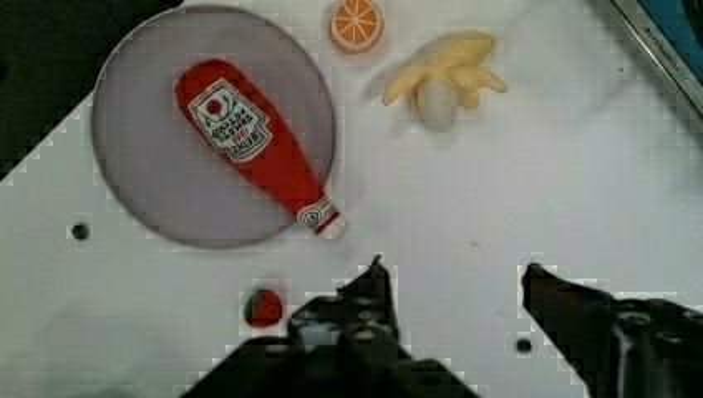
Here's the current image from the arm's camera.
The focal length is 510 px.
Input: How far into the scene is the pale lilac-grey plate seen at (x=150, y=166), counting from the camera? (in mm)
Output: 503 mm
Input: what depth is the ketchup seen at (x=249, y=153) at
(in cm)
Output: 48.3 cm
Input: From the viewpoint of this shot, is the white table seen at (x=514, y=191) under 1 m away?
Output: yes
